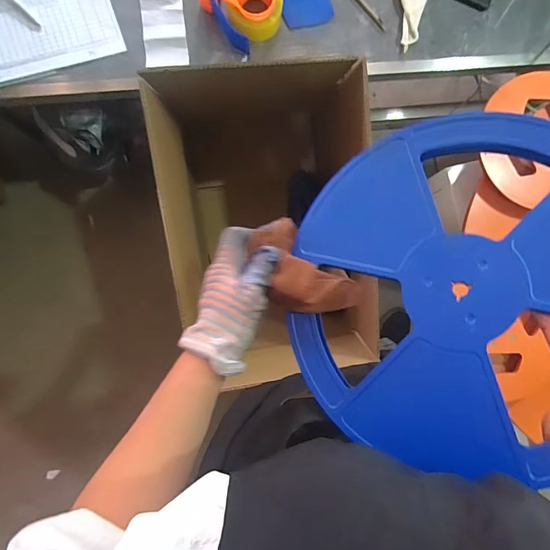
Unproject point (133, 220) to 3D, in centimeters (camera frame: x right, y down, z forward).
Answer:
(-42.7, -16.8, 123.9)

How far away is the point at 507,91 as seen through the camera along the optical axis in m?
0.750

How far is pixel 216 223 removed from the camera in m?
1.165

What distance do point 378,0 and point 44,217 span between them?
1.118m

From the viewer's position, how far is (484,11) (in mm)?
823

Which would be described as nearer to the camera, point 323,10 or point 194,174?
point 323,10

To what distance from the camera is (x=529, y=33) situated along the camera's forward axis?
0.820 metres

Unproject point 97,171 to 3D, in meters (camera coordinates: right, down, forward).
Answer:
(-0.498, -0.294, 1.156)

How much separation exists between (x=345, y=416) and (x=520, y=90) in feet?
2.485

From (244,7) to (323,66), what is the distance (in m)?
0.193

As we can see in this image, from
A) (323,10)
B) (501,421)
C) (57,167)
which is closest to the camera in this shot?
(501,421)

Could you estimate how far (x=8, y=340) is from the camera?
1.328 m

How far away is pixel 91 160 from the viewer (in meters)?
1.130

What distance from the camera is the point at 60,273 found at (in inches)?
53.63

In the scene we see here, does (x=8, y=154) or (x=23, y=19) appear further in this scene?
(x=8, y=154)

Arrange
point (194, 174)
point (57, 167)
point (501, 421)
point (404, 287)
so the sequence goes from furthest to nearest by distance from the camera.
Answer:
1. point (57, 167)
2. point (194, 174)
3. point (404, 287)
4. point (501, 421)

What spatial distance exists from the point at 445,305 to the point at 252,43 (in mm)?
717

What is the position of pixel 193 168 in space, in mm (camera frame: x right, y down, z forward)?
(-220, -292, 1099)

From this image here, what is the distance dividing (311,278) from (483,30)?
83.2 centimetres

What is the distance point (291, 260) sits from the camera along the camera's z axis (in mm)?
371

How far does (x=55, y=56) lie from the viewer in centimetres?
82.5

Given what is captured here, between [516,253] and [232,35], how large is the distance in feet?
2.412

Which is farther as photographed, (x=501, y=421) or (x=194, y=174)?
(x=194, y=174)
